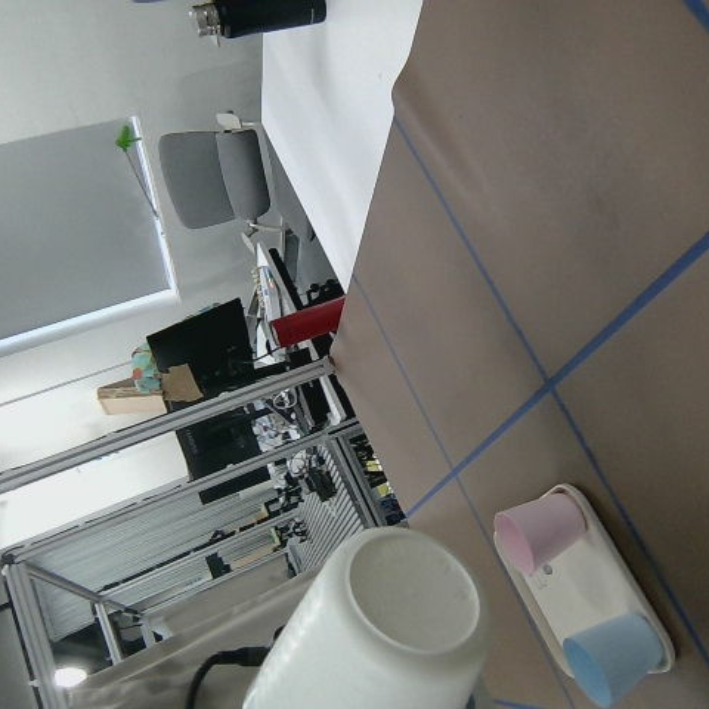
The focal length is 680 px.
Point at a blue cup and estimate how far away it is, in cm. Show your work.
Pixel: (612, 656)
Endpoints: (575, 678), (658, 639)
Size in the image = √((658 − 575)² + (678 − 639)²) = 92 px
Actual size ≈ 10.3 cm
Distance from the camera = focal length × actual size ÷ size in the image = 680 × 10.3 ÷ 92 = 76.1 cm
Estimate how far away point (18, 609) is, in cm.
182.1
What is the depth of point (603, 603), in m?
0.815
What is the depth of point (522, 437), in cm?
86.2
